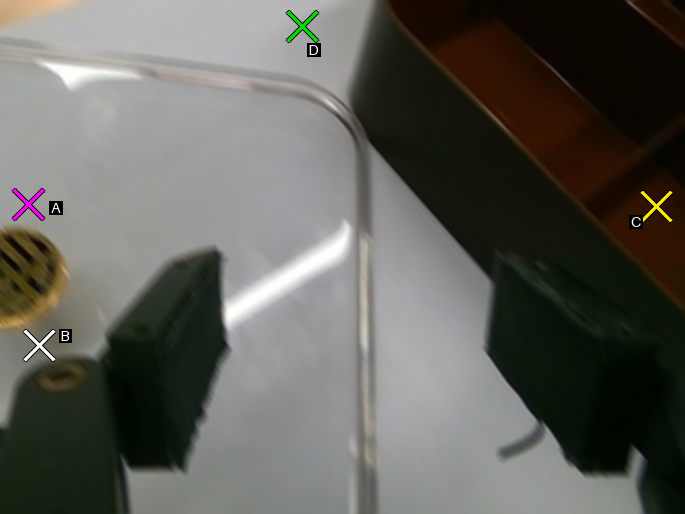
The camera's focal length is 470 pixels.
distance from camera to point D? 0.253m from the camera.
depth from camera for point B 0.162m, roughly.
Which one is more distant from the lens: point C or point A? The more distant is point C.
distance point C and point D They're about 0.206m apart.
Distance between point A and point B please 0.060m
